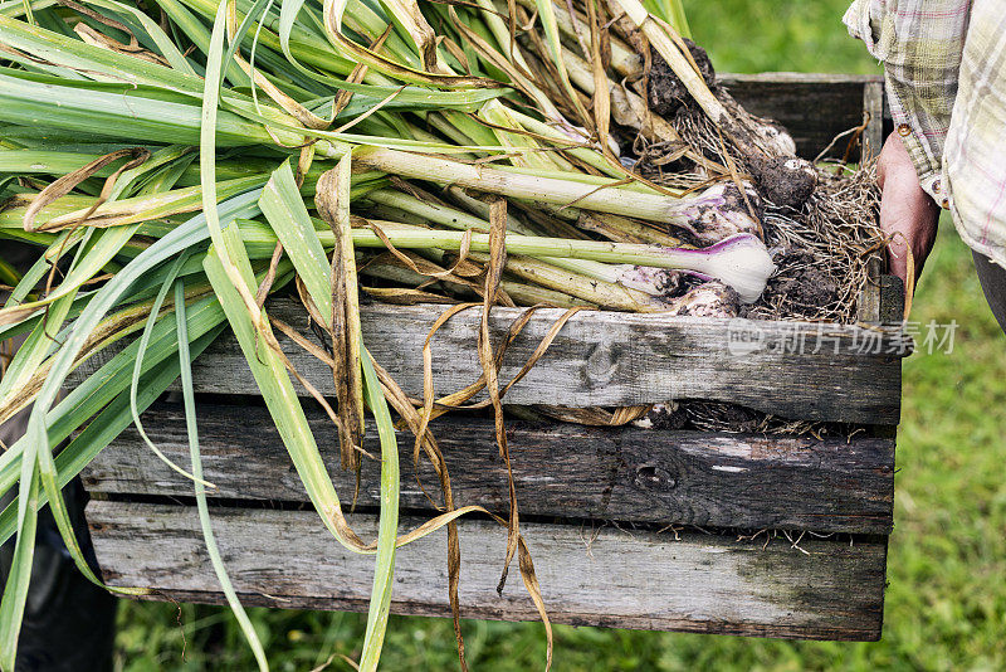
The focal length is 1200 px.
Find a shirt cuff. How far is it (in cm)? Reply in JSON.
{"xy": [921, 151], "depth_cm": 79.1}
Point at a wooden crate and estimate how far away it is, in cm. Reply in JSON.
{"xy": [569, 478], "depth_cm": 81.8}
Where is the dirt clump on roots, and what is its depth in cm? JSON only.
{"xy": [673, 84], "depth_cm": 92.5}
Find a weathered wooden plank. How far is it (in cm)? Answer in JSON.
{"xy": [611, 363], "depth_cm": 77.8}
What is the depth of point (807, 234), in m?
0.88
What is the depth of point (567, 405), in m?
0.80
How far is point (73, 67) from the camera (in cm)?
77.4
